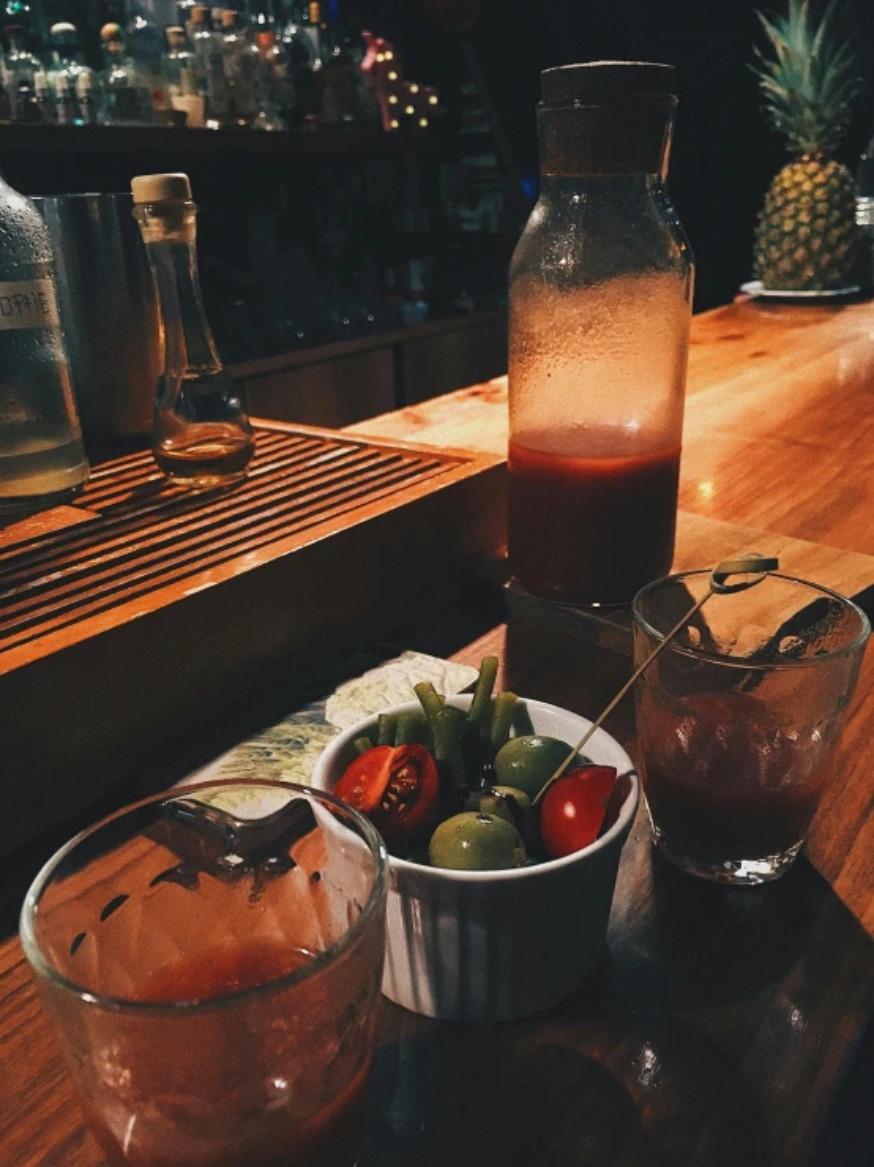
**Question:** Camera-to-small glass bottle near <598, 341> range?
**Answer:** 660 millimetres

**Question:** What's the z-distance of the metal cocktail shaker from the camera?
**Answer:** 726 millimetres

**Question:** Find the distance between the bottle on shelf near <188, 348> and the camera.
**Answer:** 692 millimetres

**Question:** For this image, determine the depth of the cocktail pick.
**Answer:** 502 millimetres

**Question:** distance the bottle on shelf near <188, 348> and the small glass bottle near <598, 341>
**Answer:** 188 millimetres

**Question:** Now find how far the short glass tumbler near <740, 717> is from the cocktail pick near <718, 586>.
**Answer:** 45 millimetres

